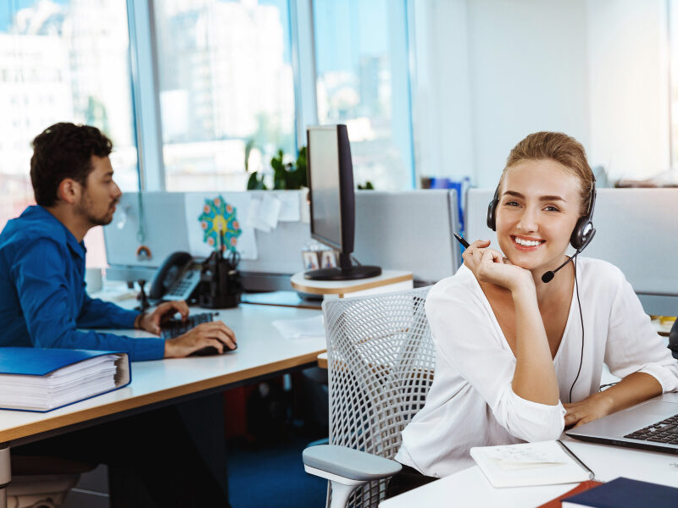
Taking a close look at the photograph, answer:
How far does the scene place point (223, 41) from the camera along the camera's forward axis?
4.83 metres

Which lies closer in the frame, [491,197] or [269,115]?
[491,197]

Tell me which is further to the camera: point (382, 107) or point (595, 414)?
point (382, 107)

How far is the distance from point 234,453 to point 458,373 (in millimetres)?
2090

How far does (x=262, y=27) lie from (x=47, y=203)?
314cm

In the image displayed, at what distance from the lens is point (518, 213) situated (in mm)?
1415

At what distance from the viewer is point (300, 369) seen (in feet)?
6.51

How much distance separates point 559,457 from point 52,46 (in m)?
3.56

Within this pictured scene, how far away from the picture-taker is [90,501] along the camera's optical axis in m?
2.34

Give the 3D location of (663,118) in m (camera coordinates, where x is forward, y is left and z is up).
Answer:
(5.14, -2.09, 0.87)

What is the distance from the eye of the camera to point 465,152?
602 centimetres

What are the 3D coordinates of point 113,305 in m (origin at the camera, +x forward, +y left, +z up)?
(2.47, 0.70, -0.16)

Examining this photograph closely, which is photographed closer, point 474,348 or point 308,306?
point 474,348

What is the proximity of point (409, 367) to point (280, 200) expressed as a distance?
50.1 inches

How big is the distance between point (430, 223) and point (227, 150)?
258 centimetres

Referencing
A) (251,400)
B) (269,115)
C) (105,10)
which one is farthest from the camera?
(269,115)

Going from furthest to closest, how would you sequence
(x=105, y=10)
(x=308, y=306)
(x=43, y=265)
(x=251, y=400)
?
(x=105, y=10) → (x=251, y=400) → (x=308, y=306) → (x=43, y=265)

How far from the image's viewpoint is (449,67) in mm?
5895

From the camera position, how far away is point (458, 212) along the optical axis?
2.55 m

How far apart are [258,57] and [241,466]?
2.81 m

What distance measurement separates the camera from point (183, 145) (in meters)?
4.61

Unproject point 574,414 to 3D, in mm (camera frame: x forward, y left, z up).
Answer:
(1320, -389, -265)

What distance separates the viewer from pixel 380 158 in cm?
569
